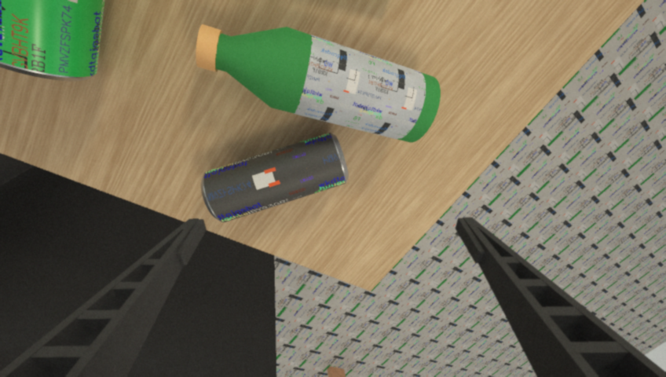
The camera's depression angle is 59°.
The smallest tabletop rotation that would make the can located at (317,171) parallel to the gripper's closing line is 14°.
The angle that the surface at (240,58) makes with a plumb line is 64°.
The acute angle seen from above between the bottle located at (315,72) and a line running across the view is 17°.
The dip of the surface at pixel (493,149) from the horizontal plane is 0°.
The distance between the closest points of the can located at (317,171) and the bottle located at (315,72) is 1.2 cm.
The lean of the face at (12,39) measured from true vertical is 80°.
